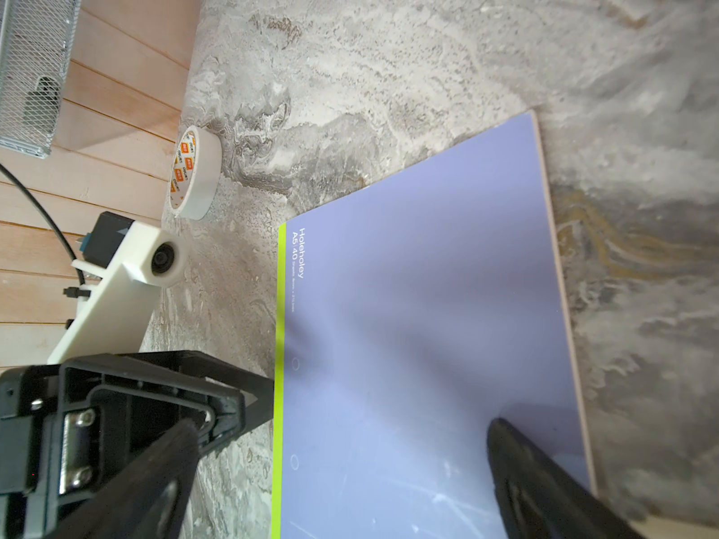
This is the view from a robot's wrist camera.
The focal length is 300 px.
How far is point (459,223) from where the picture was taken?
4.9 inches.
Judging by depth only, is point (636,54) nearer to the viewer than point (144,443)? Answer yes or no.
Yes.
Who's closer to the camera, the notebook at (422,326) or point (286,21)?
The notebook at (422,326).
